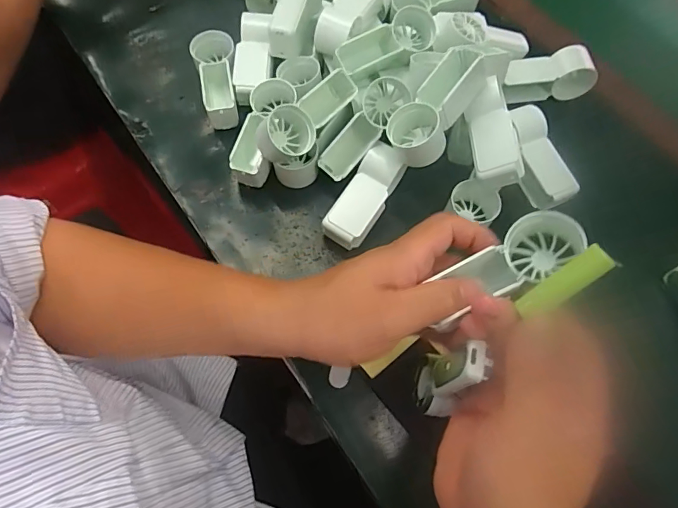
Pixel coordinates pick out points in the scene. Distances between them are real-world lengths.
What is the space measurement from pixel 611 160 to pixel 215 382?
0.46 meters

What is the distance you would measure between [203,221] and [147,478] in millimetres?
201

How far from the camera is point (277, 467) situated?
17.73 inches

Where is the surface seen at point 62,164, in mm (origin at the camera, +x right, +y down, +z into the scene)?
(-430, -139, 705)

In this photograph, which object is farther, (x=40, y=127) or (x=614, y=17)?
(x=40, y=127)

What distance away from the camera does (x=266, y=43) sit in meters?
0.43

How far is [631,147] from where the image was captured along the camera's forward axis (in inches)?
17.30

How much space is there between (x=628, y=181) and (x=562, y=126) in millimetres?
83

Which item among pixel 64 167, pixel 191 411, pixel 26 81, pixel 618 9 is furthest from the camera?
pixel 64 167

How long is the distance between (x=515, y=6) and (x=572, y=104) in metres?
0.15

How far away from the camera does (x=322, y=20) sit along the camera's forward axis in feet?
1.31

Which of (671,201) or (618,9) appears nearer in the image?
(671,201)

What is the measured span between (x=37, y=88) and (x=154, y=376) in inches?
18.06

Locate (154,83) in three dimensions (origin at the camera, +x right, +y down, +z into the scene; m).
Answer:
(-0.187, -0.173, 0.460)

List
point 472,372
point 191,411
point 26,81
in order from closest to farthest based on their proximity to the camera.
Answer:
1. point 472,372
2. point 191,411
3. point 26,81

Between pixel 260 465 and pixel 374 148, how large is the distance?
0.33 m

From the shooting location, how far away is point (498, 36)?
17.08 inches

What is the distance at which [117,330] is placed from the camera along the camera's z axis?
0.971 ft

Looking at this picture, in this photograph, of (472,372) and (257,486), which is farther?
(257,486)

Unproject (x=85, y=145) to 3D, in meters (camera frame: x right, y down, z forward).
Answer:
(-0.391, -0.168, 0.699)

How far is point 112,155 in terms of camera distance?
0.71 m

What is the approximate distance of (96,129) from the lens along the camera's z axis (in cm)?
69.0

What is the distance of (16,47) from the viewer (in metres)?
0.41
